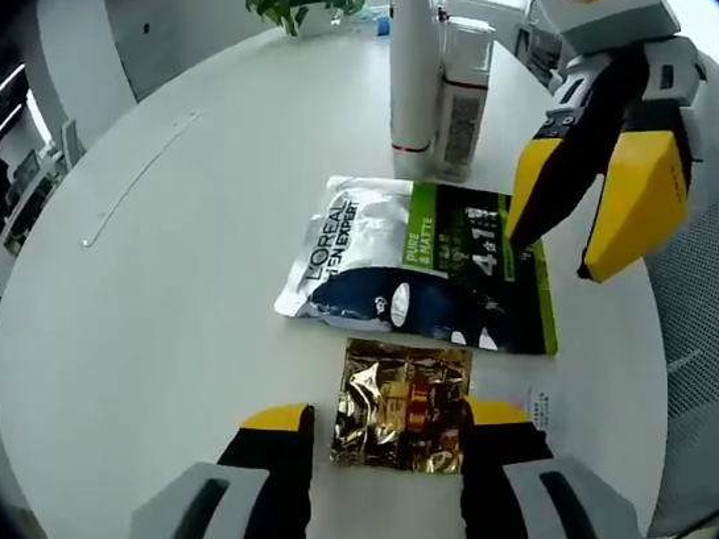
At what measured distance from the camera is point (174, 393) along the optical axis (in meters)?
0.130

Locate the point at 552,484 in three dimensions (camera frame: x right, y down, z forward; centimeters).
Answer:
(5.0, 5.7, 4.4)

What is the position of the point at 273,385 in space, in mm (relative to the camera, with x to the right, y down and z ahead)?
(-45, 60, 132)

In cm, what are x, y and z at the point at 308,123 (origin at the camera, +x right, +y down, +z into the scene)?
(-5.8, -15.9, 27.2)

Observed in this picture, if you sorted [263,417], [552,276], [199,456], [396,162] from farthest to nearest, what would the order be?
[396,162]
[552,276]
[199,456]
[263,417]

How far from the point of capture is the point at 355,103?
0.956 feet

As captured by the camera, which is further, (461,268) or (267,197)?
(267,197)

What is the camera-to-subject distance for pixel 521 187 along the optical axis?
0.286ft

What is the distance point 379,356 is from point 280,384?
0.176 feet

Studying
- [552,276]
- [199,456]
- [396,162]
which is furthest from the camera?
[396,162]

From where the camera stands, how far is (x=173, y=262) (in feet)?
0.602

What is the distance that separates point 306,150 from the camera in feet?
0.787

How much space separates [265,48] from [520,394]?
0.991 meters

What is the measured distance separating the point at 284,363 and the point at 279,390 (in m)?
0.015

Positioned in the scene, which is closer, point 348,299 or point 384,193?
point 348,299

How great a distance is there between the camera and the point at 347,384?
0.128 m

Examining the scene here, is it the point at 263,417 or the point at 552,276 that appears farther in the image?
the point at 552,276

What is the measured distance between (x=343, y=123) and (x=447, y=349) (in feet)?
0.794

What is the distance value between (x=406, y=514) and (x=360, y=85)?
442 millimetres

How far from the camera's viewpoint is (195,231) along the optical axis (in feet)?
0.652

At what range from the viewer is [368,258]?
162 millimetres

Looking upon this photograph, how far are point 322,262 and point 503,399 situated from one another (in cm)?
12.6

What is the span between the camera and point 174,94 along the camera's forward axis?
0.507 meters
